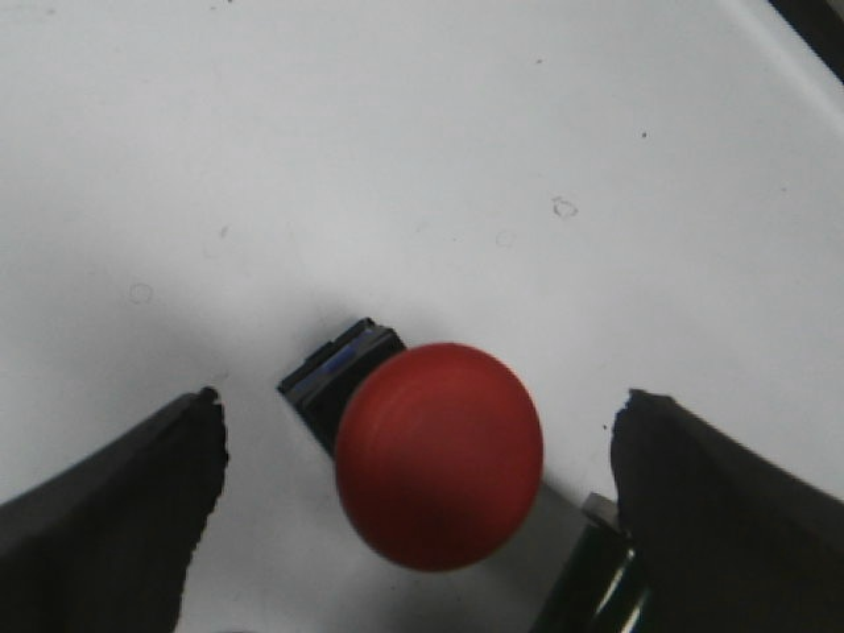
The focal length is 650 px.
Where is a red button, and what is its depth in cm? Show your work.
Pixel: (438, 451)
Edge pixels: (438, 344), (438, 569)
Size in the image = 569 − 344 = 225 px
True size ≈ 3.9 cm
Distance = focal length × true size ÷ size in the image = 650 × 3.9 ÷ 225 = 11.3 cm
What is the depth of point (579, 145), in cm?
21.6
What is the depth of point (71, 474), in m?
0.088
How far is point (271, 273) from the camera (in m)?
0.180
